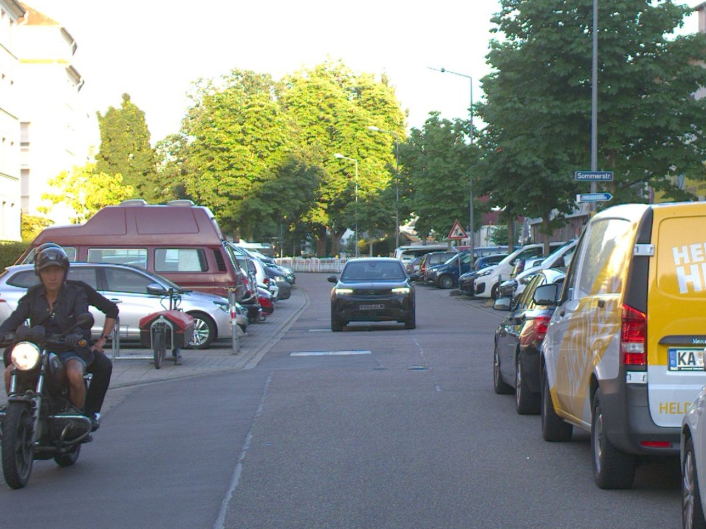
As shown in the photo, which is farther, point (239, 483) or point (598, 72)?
point (598, 72)

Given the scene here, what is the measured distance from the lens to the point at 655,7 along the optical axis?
41940 millimetres

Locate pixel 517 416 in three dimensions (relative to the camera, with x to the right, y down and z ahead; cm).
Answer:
(157, 144, 1787)

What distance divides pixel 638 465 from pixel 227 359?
1664 centimetres

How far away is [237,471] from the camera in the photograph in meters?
13.3

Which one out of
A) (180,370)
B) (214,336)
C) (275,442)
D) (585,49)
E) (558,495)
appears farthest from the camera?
(585,49)

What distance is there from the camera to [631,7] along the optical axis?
137ft

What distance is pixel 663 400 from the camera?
36.7 feet

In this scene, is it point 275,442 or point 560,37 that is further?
point 560,37

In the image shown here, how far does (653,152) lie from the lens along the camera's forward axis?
144 ft

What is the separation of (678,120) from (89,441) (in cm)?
2903

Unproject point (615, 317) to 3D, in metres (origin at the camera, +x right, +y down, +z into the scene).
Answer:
(1.68, 0.34, 11.98)

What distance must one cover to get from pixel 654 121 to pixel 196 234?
1230 cm

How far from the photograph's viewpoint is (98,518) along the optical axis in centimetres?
1100

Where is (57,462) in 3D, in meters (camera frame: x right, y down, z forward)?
(-2.09, 1.40, 13.41)

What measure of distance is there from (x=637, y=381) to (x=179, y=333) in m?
15.1

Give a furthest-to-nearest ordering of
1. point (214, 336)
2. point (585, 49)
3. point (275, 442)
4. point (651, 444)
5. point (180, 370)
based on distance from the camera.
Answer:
point (585, 49), point (214, 336), point (180, 370), point (275, 442), point (651, 444)

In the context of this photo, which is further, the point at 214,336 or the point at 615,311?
the point at 214,336

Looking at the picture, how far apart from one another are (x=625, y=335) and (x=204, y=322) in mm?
15270

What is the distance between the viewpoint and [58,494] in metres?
12.5

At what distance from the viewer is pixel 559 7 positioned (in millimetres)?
41598

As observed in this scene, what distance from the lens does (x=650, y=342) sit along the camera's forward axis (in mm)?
11317

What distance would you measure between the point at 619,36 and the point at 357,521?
31.1 meters
